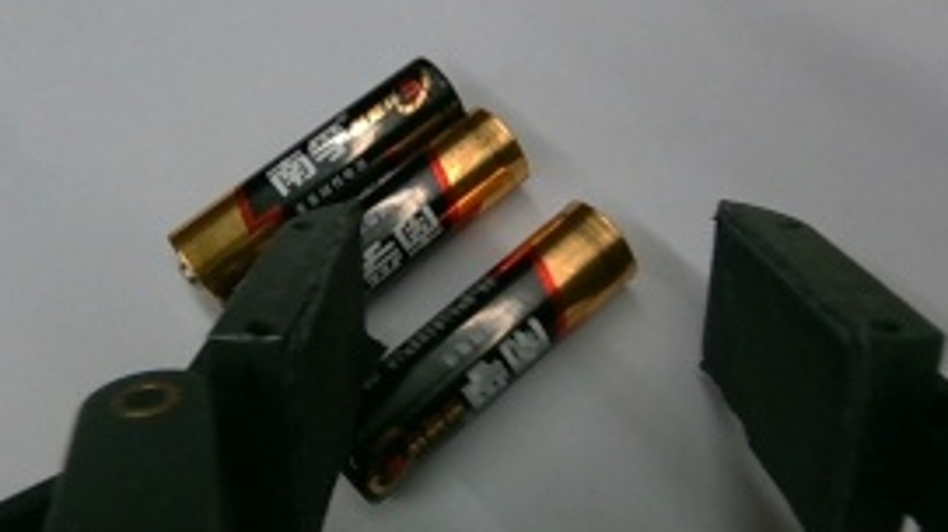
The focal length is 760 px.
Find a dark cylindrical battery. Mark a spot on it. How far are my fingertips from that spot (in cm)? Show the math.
Where the fingertips would meet: pixel (534, 257), depth ≈ 11.2 cm
Dark cylindrical battery: pixel (467, 169), depth ≈ 11.4 cm
Forward = object depth - fingertip depth = 11.4 - 11.2 = 0.2 cm
Right of the fingertips ≈ -1.0 cm
Down from the fingertips ≈ -1.3 cm
Straight-line distance = sqrt(forward^2 + right^2 + down^2) = sqrt(0.2^2 + (-1.0)^2 + (-1.3)^2) = 1.7 cm
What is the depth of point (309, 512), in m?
0.070
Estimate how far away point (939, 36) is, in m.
0.129
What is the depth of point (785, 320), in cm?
7.6
